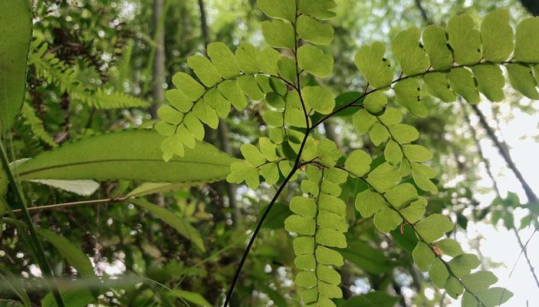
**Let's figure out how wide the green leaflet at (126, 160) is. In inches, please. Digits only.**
1.2

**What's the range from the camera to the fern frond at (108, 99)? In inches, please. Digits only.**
18.1

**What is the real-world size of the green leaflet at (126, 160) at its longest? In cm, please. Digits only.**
14.4

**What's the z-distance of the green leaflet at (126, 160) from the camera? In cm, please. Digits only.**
35.2

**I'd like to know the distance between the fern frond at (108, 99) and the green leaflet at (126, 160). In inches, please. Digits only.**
5.0

